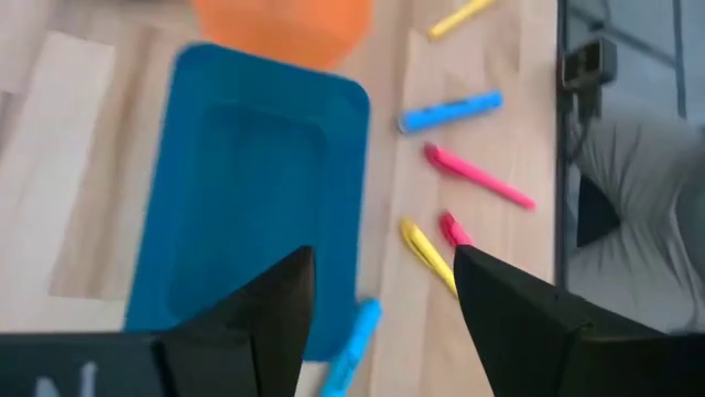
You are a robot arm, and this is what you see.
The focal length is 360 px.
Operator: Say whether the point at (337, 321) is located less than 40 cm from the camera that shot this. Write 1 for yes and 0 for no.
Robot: 1
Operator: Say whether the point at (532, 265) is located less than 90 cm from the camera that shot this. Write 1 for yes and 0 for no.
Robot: 1
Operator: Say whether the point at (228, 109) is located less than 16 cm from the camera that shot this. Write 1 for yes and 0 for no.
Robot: 0
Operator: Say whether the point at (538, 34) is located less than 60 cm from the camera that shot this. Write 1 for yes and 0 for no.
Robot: 1
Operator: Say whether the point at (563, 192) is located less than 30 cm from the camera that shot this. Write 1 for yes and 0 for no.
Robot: 0
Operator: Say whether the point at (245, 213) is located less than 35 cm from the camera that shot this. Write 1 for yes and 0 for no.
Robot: 1
